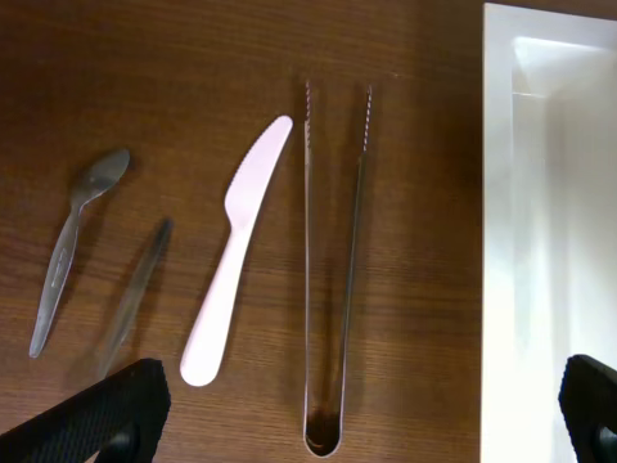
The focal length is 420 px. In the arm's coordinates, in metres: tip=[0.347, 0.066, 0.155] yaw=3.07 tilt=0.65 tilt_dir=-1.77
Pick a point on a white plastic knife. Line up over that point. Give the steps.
White plastic knife: pixel (202, 359)
Where the gripper would land: (340, 337)
Offset right in the image ≈ -0.079 m
Offset up in the image ≈ -0.013 m
Image right, in the arm's axes = (cos(yaw), sin(yaw)) = (cos(3.07), sin(3.07)) = (-0.997, 0.072)
Image up, in the arm's axes = (-sin(yaw), cos(yaw)) = (-0.072, -0.997)
Move = offset right × image right + offset up × image up = -0.079 × (-0.997, 0.072) + (-0.013) × (-0.072, -0.997) = (0.080, 0.007) m
Goal = tip + move = (0.347, 0.066) + (0.080, 0.007) = (0.427, 0.073) m
Length of the move = √(0.080² + 0.007²) = 0.080 m
Lined up already (within 0.02 m)? 0.080 ≥ 0.02, so no
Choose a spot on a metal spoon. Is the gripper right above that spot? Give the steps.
Metal spoon: pixel (99, 179)
Where the gripper would land: (340, 337)
Offset right in the image ≈ -0.149 m
Offset up in the image ≈ 0.094 m
Image right, in the arm's axes = (cos(yaw), sin(yaw)) = (cos(3.07), sin(3.07)) = (-0.997, 0.072)
Image up, in the arm's axes = (-sin(yaw), cos(yaw)) = (-0.072, -0.997)
Move = offset right × image right + offset up × image up = -0.149 × (-0.997, 0.072) + 0.094 × (-0.072, -0.997) = (0.142, -0.104) m
Goal = tip + move = (0.347, 0.066) + (0.142, -0.104) = (0.489, -0.038) m
Length of the move = √(0.142² + (-0.104)²) = 0.176 m
Lined up (within 0.02 m)? 0.176 ≥ 0.02, so no
